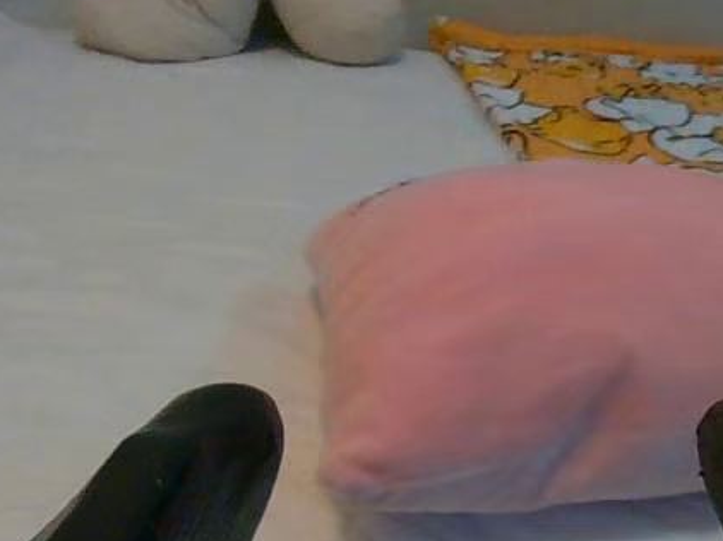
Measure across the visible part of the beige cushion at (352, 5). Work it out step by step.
Actual size ≈ 18.0 cm
Edges: (273, 5), (401, 5)
Size in the image = 401 - 273 = 128 px
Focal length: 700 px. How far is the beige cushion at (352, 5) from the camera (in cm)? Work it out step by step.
Depth = focal length × actual size / size in the image = 700 × 18.0 / 128 = 98.4 cm
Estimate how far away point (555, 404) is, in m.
0.29
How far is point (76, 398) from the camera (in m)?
0.39
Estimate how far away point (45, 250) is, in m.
0.52
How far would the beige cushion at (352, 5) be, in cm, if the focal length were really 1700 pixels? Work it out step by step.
Depth = focal length × actual size / size in the image = 1700 × 18.0 / 128 = 239.1 cm
